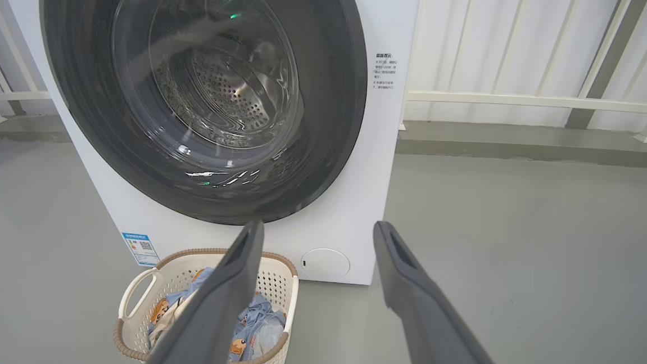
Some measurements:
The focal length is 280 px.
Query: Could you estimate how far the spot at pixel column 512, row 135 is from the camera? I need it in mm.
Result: roughly 1227 millimeters
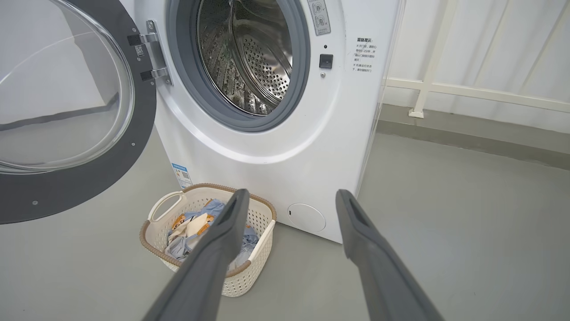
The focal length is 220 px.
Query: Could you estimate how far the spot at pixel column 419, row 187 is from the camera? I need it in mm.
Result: roughly 756 millimeters
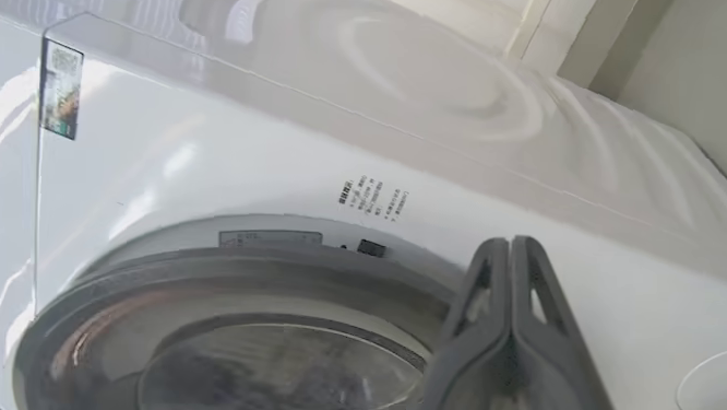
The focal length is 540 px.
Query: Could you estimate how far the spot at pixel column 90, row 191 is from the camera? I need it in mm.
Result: roughly 427 millimeters
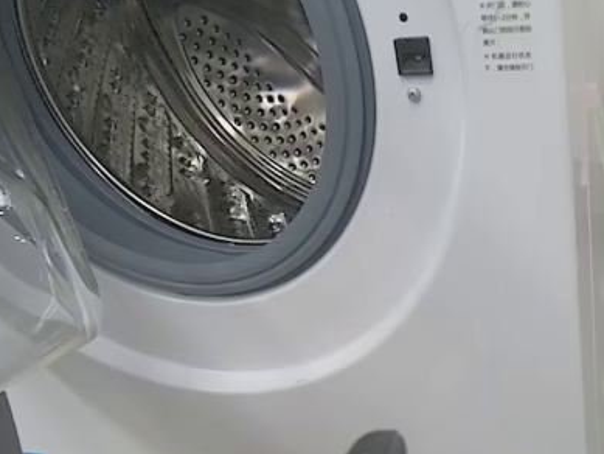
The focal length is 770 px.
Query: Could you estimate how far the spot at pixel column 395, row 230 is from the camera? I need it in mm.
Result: roughly 522 millimeters
